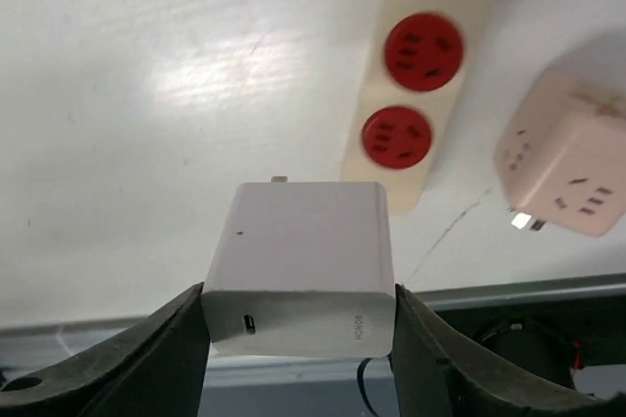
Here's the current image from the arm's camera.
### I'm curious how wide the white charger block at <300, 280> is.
0.05 m

